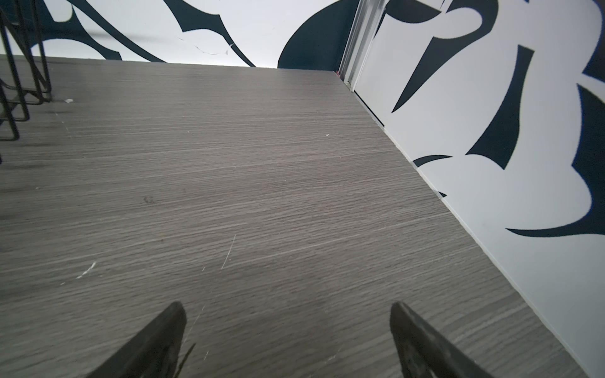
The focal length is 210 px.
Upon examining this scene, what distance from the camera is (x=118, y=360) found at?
0.062m

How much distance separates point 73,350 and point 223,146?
0.189 metres

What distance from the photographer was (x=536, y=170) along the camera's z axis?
0.225 meters

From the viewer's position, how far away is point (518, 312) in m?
0.180

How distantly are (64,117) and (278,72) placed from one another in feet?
0.998

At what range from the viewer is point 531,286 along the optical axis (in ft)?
0.755

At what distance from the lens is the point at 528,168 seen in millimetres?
229

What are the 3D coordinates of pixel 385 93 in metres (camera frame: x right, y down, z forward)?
(0.177, -0.171, 0.399)

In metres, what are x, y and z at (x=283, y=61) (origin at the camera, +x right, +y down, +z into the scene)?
(-0.016, -0.243, 0.427)

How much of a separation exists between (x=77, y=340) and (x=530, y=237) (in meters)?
0.402

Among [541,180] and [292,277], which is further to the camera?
[541,180]

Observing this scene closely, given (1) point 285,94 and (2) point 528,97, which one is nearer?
(2) point 528,97

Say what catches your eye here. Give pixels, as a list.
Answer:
- rack [19, 82]

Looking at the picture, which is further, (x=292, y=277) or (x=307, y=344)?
(x=292, y=277)

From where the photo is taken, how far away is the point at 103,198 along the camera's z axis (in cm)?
18.0

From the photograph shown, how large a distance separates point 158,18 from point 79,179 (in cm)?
27.5

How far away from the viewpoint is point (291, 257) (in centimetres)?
17.6

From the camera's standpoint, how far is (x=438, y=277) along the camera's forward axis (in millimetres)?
188
